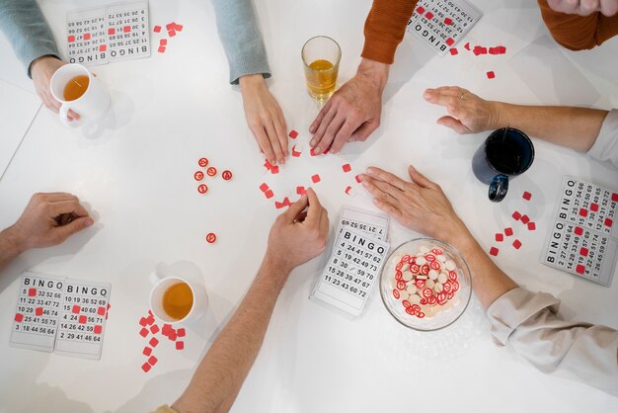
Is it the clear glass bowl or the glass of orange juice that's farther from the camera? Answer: glass of orange juice
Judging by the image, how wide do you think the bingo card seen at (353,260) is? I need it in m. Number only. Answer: 0.086
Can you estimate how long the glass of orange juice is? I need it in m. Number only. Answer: 0.115
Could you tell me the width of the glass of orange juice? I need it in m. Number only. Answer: 0.062
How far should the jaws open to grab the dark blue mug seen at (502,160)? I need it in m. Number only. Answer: 0.082
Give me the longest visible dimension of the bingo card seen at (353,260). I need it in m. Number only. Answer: 0.170
